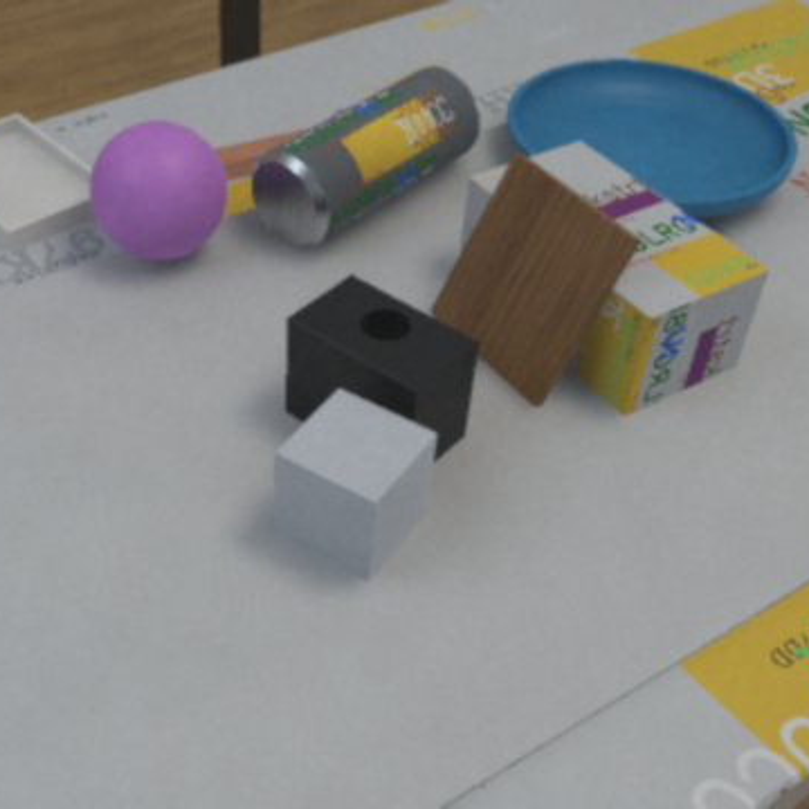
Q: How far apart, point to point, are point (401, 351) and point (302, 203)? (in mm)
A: About 145 millimetres
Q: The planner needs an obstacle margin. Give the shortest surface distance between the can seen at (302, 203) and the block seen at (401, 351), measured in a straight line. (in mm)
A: About 80 millimetres
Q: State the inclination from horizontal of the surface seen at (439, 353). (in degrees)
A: About 1 deg
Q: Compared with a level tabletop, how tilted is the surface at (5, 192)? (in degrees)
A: About 0 deg
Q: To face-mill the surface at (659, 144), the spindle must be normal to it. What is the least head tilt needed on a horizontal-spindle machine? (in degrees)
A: About 90 deg
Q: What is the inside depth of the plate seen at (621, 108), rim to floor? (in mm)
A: About 19 millimetres
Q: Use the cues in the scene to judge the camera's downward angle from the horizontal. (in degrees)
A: About 42 deg
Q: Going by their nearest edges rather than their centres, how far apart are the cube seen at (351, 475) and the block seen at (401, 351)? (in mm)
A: About 8 millimetres
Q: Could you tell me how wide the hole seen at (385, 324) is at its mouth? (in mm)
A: About 21 millimetres
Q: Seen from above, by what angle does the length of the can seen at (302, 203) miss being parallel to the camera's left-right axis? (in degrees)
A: About 51 deg
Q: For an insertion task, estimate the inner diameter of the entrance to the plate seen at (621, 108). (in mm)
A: About 152 millimetres
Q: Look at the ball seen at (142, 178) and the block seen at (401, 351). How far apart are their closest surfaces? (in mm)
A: About 97 millimetres
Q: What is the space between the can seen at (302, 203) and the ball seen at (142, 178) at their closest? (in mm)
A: About 15 millimetres
